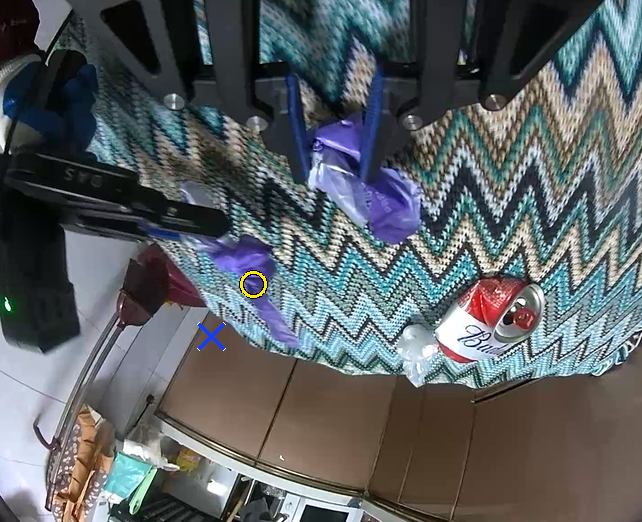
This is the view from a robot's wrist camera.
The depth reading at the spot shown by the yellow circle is 170 mm.
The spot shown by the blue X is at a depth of 1141 mm.
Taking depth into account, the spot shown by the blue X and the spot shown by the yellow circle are 1119 mm apart.
